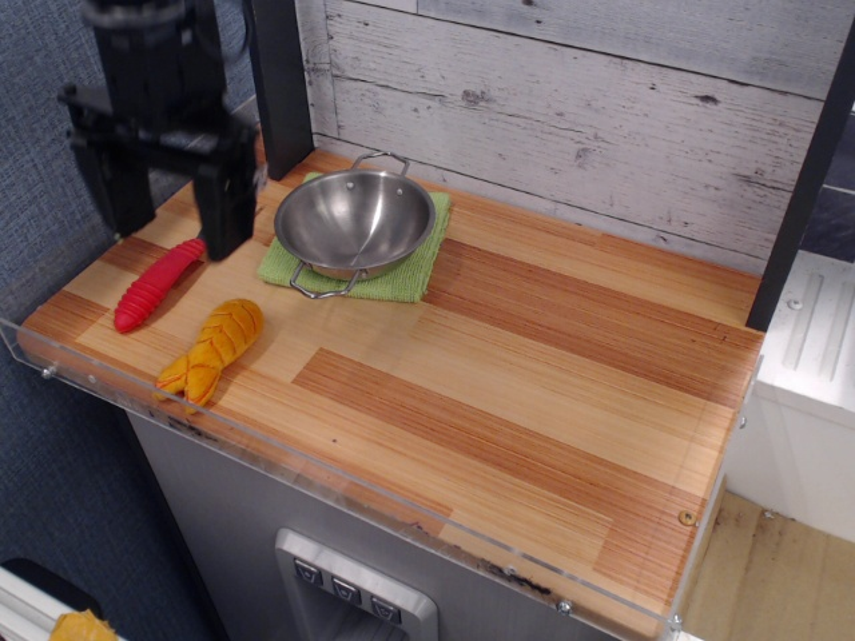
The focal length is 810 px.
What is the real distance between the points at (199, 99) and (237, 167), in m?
0.036
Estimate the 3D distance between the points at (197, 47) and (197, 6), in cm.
1.6
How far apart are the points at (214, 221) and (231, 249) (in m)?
0.026
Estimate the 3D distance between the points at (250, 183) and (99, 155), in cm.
7.6
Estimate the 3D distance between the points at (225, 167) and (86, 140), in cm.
7.1
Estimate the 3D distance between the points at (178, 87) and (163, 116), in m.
0.014
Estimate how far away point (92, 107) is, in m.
0.352
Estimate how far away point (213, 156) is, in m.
0.344
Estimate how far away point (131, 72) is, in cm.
32.8
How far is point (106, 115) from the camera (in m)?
0.349
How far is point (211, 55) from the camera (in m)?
0.353
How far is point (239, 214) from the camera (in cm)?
37.5
